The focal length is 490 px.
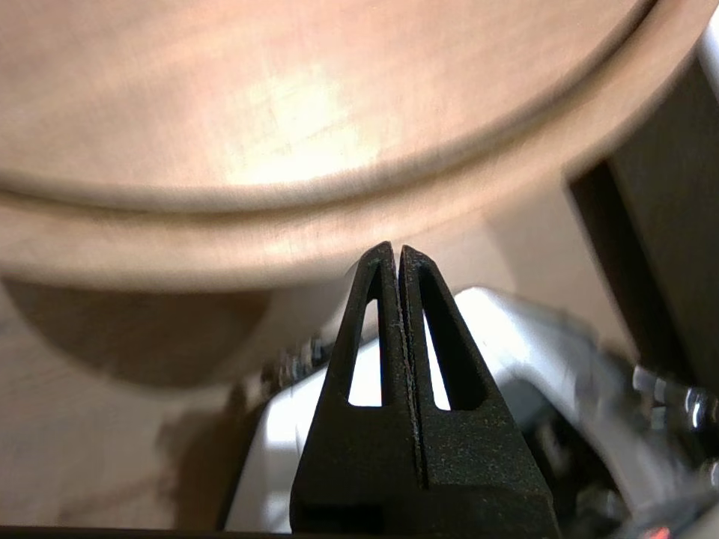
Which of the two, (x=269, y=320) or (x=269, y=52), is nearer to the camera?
(x=269, y=52)

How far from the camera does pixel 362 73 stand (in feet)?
0.51

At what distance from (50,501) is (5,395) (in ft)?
0.49

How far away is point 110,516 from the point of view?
0.63m

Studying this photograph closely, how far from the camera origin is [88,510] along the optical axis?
624 mm

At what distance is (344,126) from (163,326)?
1.970 feet

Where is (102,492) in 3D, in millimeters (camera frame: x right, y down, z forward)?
(-338, 294, 630)

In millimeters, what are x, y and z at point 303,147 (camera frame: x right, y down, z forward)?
(-17, -38, 150)

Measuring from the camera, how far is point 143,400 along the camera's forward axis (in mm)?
654

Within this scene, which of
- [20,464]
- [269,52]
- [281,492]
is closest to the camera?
[269,52]

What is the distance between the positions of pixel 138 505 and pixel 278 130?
0.66 m

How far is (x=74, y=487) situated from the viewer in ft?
2.04

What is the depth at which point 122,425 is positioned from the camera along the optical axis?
644mm

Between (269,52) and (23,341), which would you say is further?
(23,341)

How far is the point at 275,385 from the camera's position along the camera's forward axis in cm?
69.2

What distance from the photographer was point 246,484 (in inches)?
17.72

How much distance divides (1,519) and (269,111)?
28.79 inches

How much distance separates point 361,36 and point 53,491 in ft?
2.32

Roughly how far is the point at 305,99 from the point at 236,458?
0.63 metres

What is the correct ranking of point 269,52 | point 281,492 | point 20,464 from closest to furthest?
point 269,52 → point 281,492 → point 20,464

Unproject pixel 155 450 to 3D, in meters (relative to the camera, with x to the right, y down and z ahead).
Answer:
(-0.276, 0.244, 0.648)

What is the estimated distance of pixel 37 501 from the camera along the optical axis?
2.008ft
